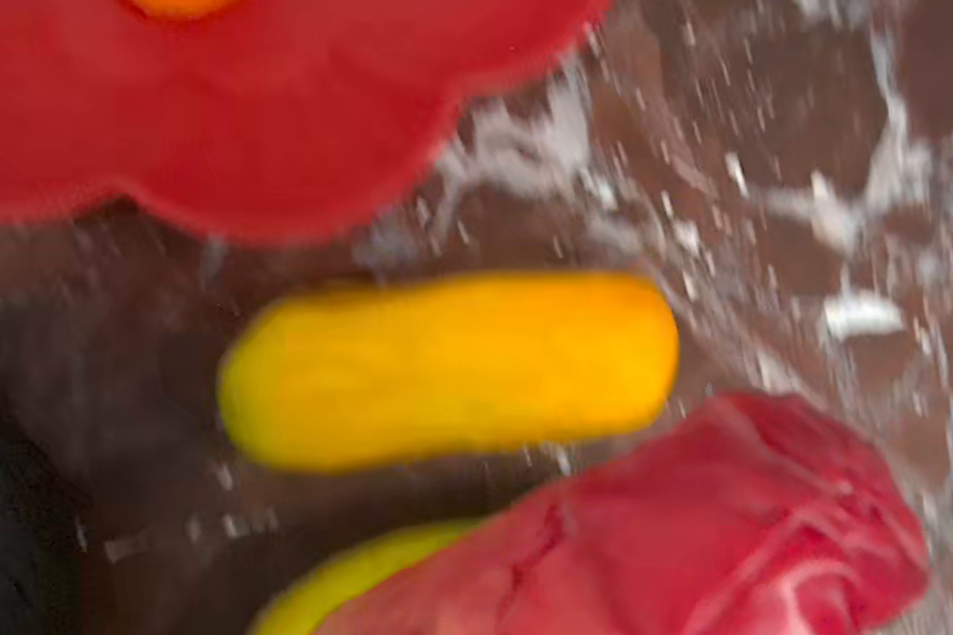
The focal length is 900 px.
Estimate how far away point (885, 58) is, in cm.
32.7
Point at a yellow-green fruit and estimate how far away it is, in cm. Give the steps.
Location: (467, 362)
Edge pixels: (219, 394), (676, 336)
Size in the image = sqrt((676 - 219)^2 + (394 - 336)^2) = 461 px
Real size: about 11.6 cm
Distance from the camera = focal length * real size / size in the image = 900 * 11.6 / 461 = 22.6 cm
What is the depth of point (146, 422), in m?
0.248
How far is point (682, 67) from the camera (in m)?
0.311
